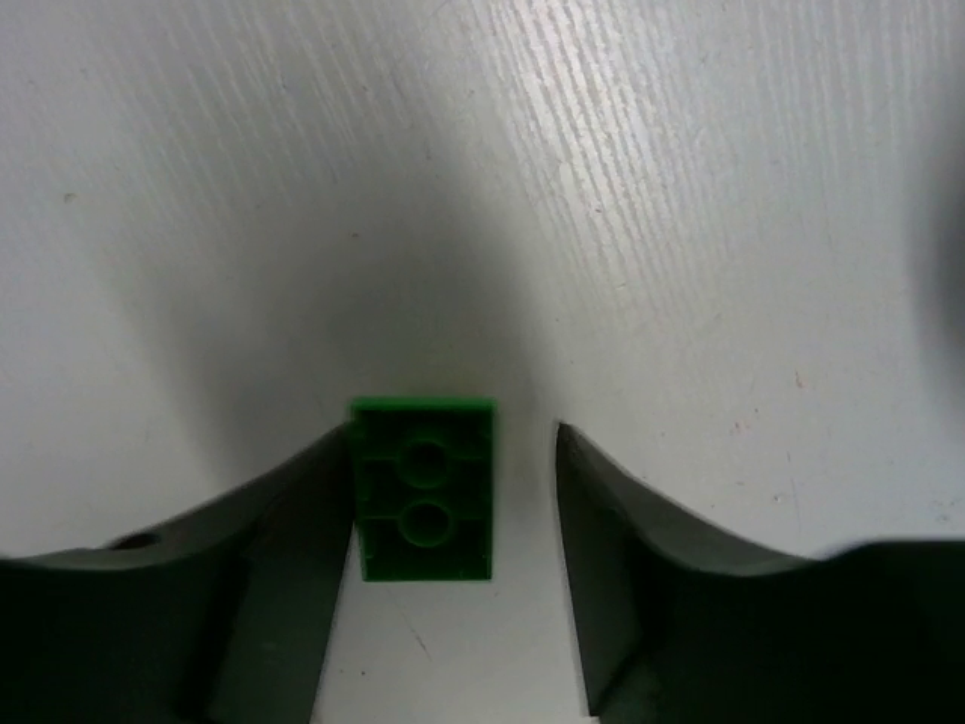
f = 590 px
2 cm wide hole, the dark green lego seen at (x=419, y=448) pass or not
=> no
